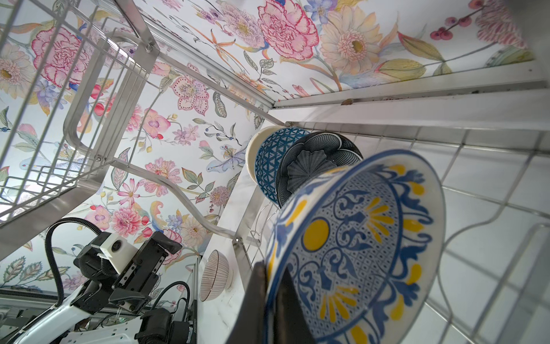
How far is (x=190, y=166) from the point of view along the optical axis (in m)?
0.819

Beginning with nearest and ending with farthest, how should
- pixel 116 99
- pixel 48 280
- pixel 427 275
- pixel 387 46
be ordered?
pixel 427 275 → pixel 387 46 → pixel 116 99 → pixel 48 280

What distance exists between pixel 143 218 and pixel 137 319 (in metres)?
0.351

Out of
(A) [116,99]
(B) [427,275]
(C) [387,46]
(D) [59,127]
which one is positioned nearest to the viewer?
(B) [427,275]

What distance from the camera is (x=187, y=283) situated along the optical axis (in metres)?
0.886

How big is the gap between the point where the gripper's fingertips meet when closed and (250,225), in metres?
0.356

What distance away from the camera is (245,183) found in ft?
2.370

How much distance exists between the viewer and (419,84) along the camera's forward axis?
11.03 inches

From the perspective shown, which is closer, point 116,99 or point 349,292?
point 349,292

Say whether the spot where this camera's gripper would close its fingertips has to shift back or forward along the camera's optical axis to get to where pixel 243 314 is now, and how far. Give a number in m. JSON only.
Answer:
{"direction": "back", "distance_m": 0.031}

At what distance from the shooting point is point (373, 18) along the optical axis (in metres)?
0.249

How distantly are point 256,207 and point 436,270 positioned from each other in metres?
0.344

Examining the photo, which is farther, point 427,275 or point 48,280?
point 48,280

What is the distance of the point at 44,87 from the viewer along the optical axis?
2.029 feet

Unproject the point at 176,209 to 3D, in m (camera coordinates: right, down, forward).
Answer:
(-0.399, 0.188, 0.836)

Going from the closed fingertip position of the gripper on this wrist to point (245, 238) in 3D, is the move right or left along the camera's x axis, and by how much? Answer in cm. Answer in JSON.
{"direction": "left", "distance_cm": 5.1}

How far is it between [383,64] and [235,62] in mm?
492

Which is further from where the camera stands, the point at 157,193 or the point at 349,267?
the point at 157,193

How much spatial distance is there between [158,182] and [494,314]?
0.441 meters

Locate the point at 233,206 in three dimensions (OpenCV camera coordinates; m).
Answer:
(-0.135, 0.159, 0.742)

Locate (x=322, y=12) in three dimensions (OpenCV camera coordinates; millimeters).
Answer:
(81, -207, 282)

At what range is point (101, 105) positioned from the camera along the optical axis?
67.7 centimetres

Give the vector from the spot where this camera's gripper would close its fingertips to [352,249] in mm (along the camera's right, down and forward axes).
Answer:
(63, 9, 45)

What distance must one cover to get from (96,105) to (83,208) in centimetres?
36.5

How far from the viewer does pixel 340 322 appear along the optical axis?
0.403 ft

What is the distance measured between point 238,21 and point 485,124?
43.6 cm

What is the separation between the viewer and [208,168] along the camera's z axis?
845mm
